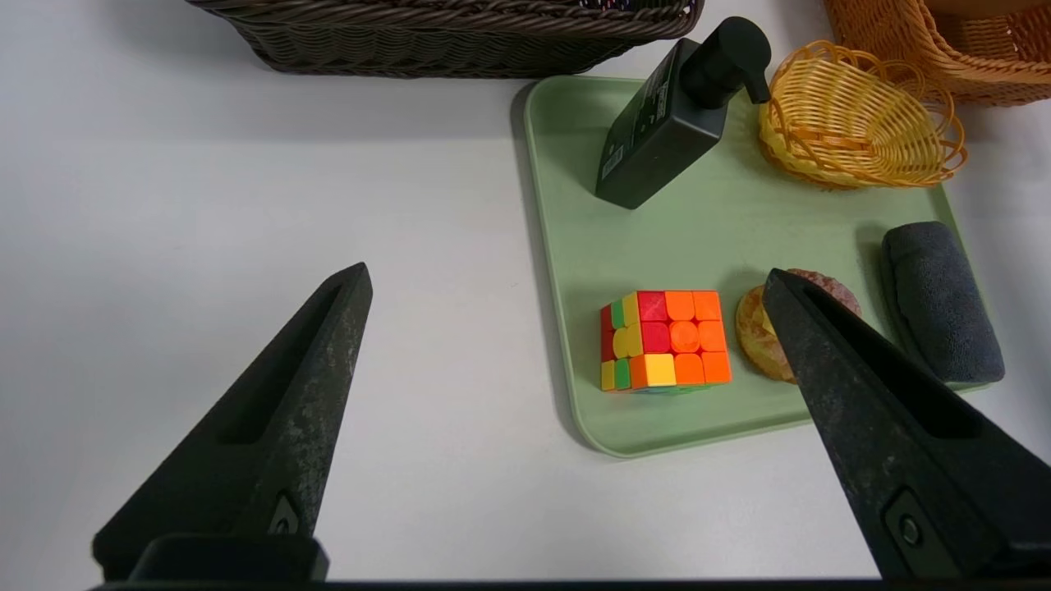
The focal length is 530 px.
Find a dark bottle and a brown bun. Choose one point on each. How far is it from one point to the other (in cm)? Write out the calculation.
Dark bottle: at (661, 135), depth: about 29.4 cm
Brown bun: at (755, 332), depth: about 35.4 cm
Offset across the image: about 13.8 cm
Depth offset = 35.4 - 29.4 = 6.0 cm
Total distance = sqrt(offset across the image^2 + depth offset^2) = sqrt(13.8^2 + 6.0^2) = 15.0 cm
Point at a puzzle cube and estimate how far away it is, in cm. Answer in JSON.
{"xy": [669, 339], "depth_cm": 29.9}
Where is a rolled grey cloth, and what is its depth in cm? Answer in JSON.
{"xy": [940, 300], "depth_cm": 38.4}
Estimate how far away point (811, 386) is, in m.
0.104
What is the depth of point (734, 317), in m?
0.380
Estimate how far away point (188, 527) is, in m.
0.061
